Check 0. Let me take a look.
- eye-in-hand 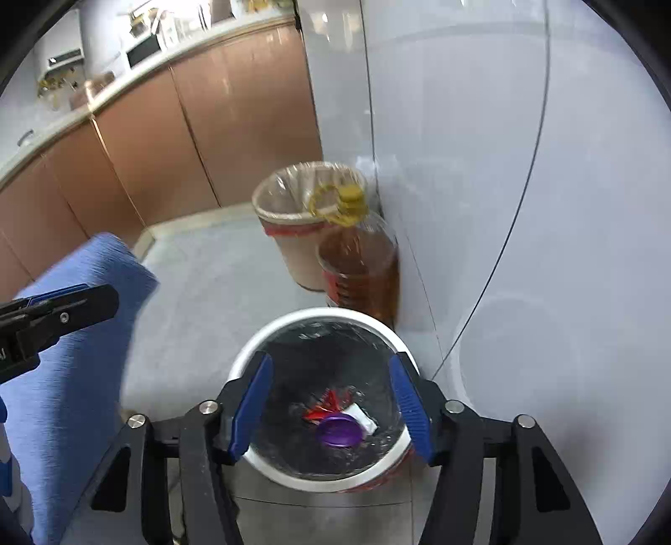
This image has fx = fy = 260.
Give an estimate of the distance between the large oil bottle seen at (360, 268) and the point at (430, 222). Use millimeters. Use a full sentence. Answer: A straight line from the large oil bottle seen at (360, 268) to the point at (430, 222) would be 220 mm long.
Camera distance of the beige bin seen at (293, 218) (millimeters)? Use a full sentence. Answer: From where the picture was taken, the beige bin seen at (293, 218) is about 514 mm away.
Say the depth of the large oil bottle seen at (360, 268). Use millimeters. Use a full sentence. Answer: The large oil bottle seen at (360, 268) sits 489 mm from the camera.
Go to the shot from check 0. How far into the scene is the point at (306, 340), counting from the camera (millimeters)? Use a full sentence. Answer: The point at (306, 340) lies at roughly 402 mm from the camera.
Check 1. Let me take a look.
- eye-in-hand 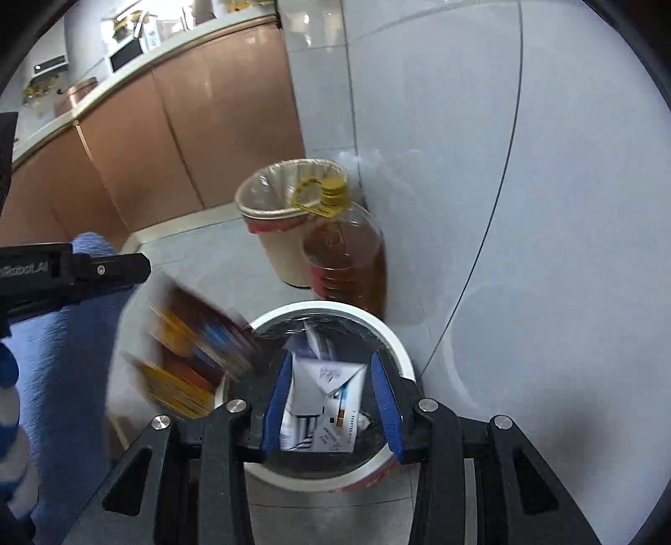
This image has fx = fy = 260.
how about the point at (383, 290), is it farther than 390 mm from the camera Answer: yes
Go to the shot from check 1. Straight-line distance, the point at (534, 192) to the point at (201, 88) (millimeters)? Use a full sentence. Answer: The distance of the point at (534, 192) from the point at (201, 88) is about 930 mm.
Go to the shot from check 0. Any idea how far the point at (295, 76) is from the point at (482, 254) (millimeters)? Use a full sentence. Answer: The segment joining the point at (295, 76) and the point at (482, 254) has a length of 799 mm.
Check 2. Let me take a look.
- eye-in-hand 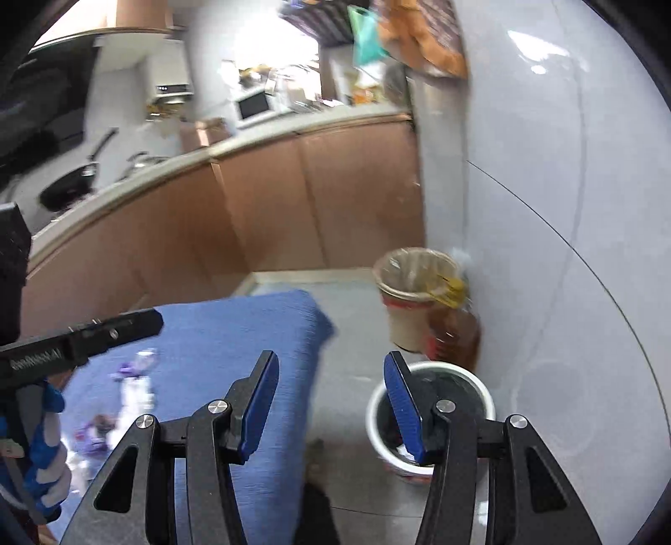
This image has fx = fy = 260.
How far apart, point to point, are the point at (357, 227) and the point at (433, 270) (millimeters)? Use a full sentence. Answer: The vector from the point at (357, 227) to the point at (433, 270) has a length of 392 mm.
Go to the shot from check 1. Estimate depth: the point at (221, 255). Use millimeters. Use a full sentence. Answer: The z-distance from the camera to the point at (221, 255) is 877 mm.
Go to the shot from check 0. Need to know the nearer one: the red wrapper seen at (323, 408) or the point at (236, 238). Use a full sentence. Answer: Of the red wrapper seen at (323, 408) and the point at (236, 238), the shallower in depth is the red wrapper seen at (323, 408).
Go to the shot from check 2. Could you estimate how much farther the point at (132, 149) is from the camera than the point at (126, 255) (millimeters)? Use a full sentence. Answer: The camera's distance to the point at (132, 149) is greater than its distance to the point at (126, 255) by 342 mm.
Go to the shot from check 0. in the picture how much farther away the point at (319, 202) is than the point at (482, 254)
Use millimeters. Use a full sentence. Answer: From the viewpoint, the point at (319, 202) is farther than the point at (482, 254) by approximately 322 mm.
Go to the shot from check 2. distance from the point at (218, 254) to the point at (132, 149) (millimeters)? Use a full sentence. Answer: The actual distance between the point at (218, 254) and the point at (132, 149) is close to 930 mm.
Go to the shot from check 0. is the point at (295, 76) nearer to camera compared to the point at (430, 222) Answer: no
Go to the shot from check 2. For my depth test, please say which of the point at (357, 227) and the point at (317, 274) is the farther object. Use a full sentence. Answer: Measured from the camera, the farther of the point at (357, 227) and the point at (317, 274) is the point at (317, 274).
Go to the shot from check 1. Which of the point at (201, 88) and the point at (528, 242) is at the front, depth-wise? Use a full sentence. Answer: Comparing the point at (201, 88) and the point at (528, 242), the smaller distance from the camera belongs to the point at (528, 242).
